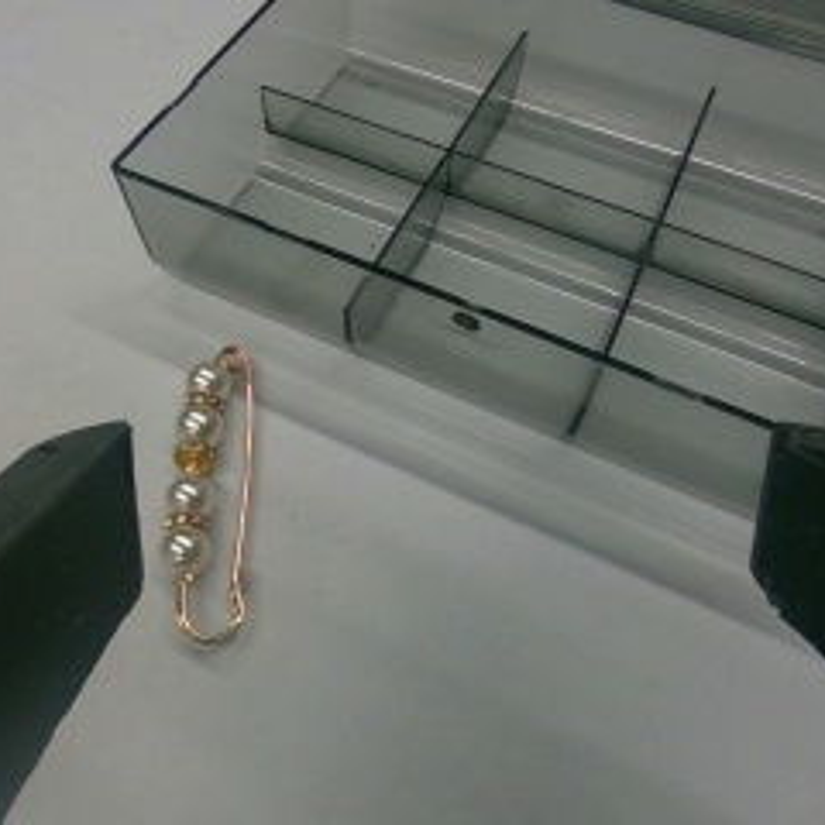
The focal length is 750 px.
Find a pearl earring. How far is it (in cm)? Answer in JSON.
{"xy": [207, 379], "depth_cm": 18.9}
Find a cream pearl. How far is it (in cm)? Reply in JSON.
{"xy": [187, 541], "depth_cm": 16.8}
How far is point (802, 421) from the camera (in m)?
0.189
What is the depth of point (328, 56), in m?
0.246
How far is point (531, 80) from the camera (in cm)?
24.1
